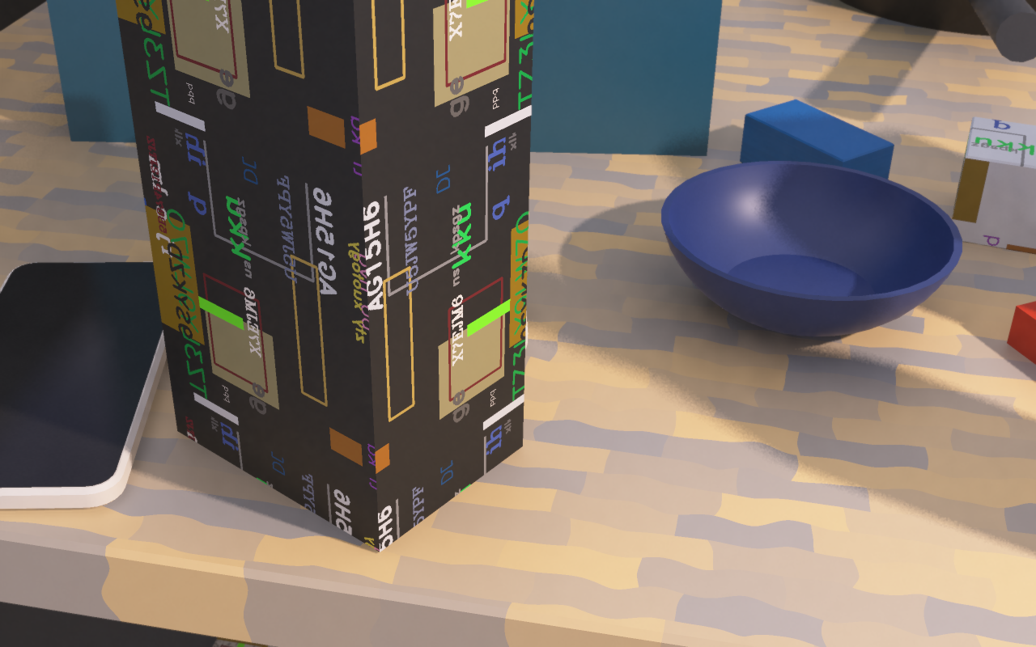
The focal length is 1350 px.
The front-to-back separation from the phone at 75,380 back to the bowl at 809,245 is 9.3 cm.
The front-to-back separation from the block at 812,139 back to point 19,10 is 18.2 cm.
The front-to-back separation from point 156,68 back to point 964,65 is 37.3 cm.
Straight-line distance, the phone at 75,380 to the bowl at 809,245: 28.8 cm.
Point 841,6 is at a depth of 82.2 cm.
